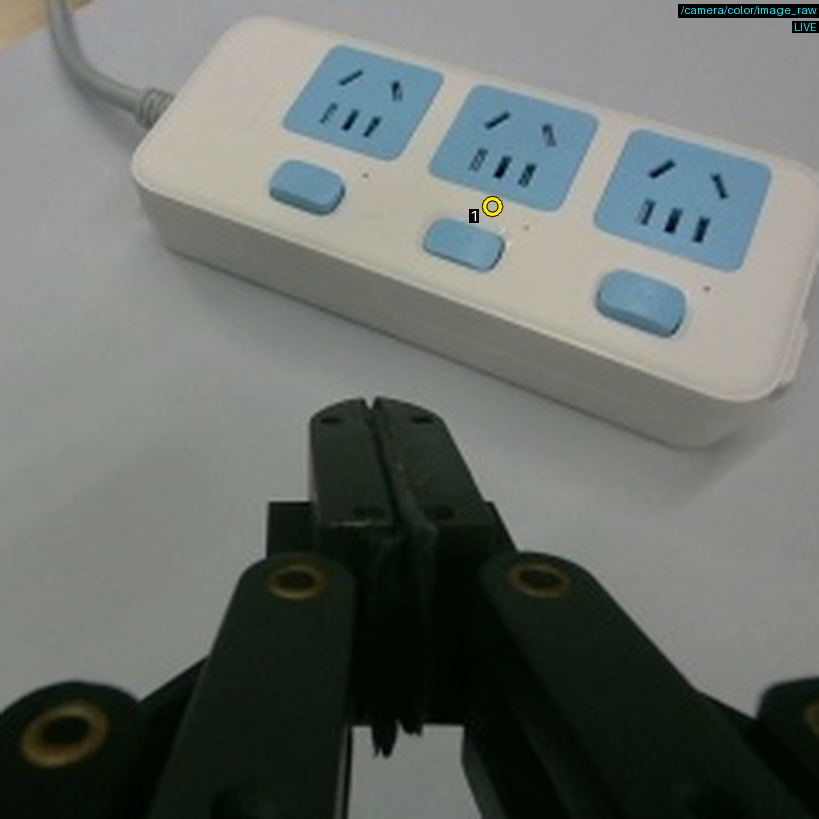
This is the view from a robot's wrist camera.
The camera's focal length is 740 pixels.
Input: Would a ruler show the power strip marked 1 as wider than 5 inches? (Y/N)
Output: N
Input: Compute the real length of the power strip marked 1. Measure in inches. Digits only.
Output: 6.6
